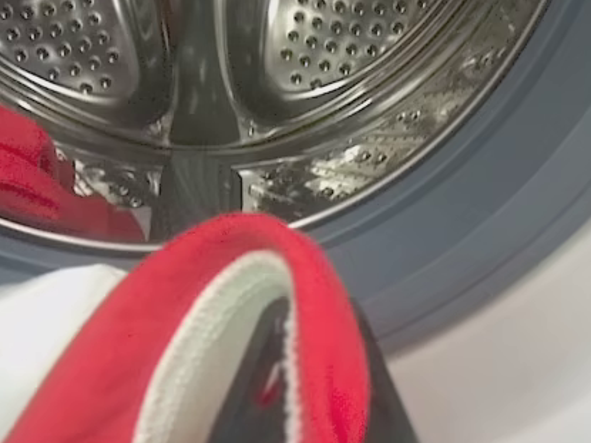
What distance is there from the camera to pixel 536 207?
0.674 ft

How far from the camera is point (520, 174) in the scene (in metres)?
0.209

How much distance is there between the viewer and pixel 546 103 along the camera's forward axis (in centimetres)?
21.0

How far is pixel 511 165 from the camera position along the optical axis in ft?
0.702

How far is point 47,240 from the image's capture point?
26.5 cm

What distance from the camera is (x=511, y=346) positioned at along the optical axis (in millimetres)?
240

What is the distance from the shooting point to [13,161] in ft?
0.859

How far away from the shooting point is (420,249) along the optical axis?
226 millimetres

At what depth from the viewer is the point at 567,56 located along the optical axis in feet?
0.674
